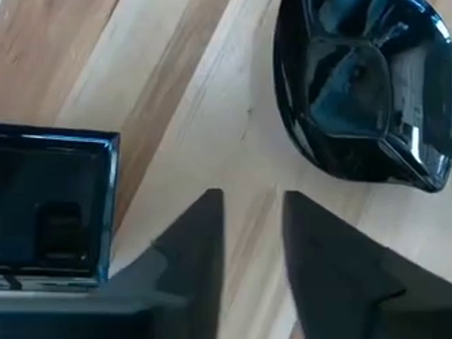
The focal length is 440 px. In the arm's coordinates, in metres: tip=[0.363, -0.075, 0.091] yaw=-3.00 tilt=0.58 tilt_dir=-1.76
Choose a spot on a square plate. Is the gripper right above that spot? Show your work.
Square plate: pixel (30, 208)
Where the gripper would land: (203, 217)
Offset right in the picture ≈ -0.071 m
Offset up in the picture ≈ 0.003 m
Picture right, in the arm's axes = (cos(yaw), sin(yaw)) = (cos(-3.00), sin(-3.00)) = (-0.990, -0.141)
Picture up, in the arm's axes = (-sin(yaw), cos(yaw)) = (0.141, -0.990)
Move = offset right × picture right + offset up × picture up = -0.071 × (-0.990, -0.141) + 0.003 × (0.141, -0.990) = (0.071, 0.007) m
New position = tip + move = (0.363, -0.075) + (0.071, 0.007) = (0.434, -0.068) m
Distance to move = √(0.071² + 0.007²) = 0.071 m
Lined up (within 0.02 m)? 0.071 ≥ 0.02, so no
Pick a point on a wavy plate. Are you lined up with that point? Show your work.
Wavy plate: pixel (370, 74)
Where the gripper would land: (203, 217)
Offset right in the picture ≈ 0.069 m
Offset up in the picture ≈ 0.061 m
Picture right, in the arm's axes = (cos(yaw), sin(yaw)) = (cos(-3.00), sin(-3.00)) = (-0.990, -0.141)
Picture up, in the arm's axes = (-sin(yaw), cos(yaw)) = (0.141, -0.990)
Move = offset right × picture right + offset up × picture up = 0.069 × (-0.990, -0.141) + 0.061 × (0.141, -0.990) = (-0.060, -0.070) m
New position = tip + move = (0.363, -0.075) + (-0.060, -0.070) = (0.303, -0.145) m
Distance to move = √((-0.060)² + (-0.070)²) = 0.092 m
Lined up (within 0.02 m)? 0.092 ≥ 0.02, so no
